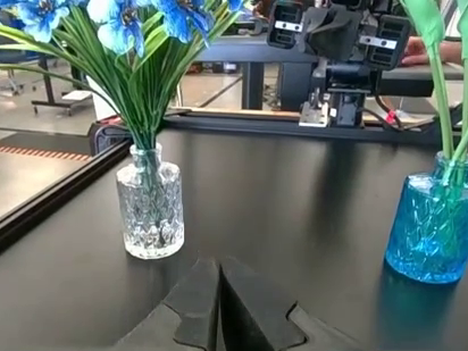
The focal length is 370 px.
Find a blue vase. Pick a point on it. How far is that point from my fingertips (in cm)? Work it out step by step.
Where the fingertips would meet: at (219, 272), depth: about 11.0 cm
Blue vase: at (445, 200), depth: about 29.0 cm
Forward = object depth - fingertip depth = 29.0 - 11.0 = 18.0 cm
Right of the fingertips: about 19.7 cm
Down from the fingertips: about -2.5 cm
Distance = sqrt(forward^2 + right^2 + down^2) = sqrt(18.0^2 + 19.7^2 + (-2.5)^2) = 26.8 cm
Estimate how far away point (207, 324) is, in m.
0.065
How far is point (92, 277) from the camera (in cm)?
35.5
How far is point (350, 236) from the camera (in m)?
0.397
